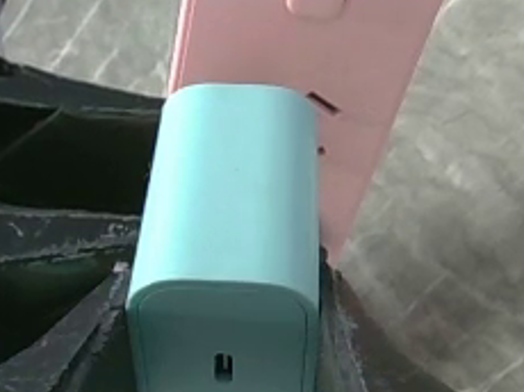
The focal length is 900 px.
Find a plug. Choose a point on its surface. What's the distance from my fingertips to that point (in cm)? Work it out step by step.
Where the fingertips would meet: at (226, 295), depth ≈ 14.9 cm
Plug: at (228, 256), depth ≈ 12.3 cm
Ahead = object depth − fingertip depth = 12.3 − 14.9 = -2.6 cm
Right of the fingertips ≈ 0.1 cm
Down from the fingertips ≈ -0.9 cm
Total distance = √(ahead² + right² + down²) = √((-2.6)² + 0.1² + (-0.9)²) = 2.8 cm
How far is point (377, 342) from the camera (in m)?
0.111
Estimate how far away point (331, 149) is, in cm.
17.6
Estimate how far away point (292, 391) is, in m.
0.135
